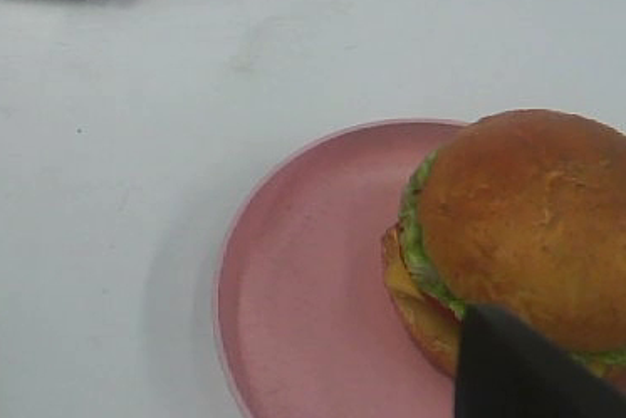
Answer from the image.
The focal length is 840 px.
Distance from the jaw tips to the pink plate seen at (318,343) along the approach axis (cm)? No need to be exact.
~22 cm

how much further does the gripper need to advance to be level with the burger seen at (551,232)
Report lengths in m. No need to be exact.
~0.17 m

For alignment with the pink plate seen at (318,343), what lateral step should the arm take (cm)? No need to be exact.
right: 5 cm

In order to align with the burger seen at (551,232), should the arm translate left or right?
right

